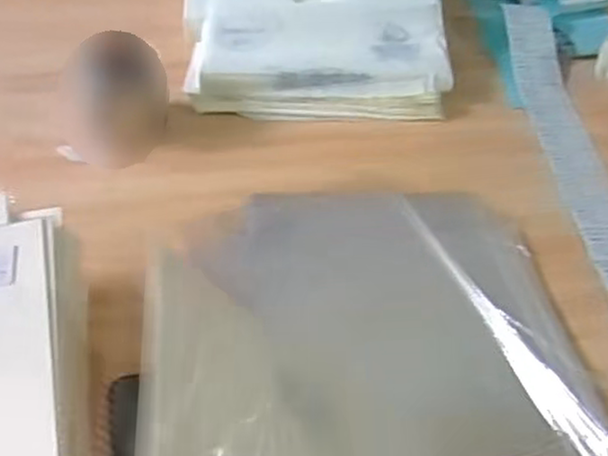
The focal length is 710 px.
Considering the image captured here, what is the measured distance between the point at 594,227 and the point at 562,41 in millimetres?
324

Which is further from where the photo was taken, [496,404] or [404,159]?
[404,159]

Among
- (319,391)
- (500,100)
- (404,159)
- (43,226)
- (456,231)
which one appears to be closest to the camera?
(319,391)

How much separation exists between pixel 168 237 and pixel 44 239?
173mm

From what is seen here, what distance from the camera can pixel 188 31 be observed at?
2.985 ft

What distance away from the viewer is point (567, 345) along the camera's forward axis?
2.044 feet

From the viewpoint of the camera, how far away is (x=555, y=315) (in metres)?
0.652

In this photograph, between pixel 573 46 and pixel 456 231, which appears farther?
pixel 573 46

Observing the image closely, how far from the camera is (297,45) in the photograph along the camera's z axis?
0.871 m

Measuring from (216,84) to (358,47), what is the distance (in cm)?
18.1

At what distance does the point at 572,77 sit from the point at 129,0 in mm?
596

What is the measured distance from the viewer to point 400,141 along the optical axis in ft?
2.653

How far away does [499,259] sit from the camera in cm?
67.8

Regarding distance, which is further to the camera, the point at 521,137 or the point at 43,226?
the point at 521,137

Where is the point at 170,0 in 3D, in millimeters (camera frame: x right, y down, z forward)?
(-186, -317, 970)

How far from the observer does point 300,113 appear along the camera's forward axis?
836mm

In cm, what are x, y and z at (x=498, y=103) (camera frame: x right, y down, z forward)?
(23.3, -14.9, 86.3)

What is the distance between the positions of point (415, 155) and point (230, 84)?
231mm

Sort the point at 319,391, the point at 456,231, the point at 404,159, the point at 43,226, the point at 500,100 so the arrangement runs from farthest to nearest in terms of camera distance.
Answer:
the point at 500,100 > the point at 404,159 > the point at 456,231 > the point at 43,226 > the point at 319,391

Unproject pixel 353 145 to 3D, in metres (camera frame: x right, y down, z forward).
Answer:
(0.056, -0.094, 0.804)

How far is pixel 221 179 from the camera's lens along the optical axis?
0.768 meters

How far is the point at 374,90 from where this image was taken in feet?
2.710

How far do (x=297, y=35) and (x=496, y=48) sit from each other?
0.258 metres
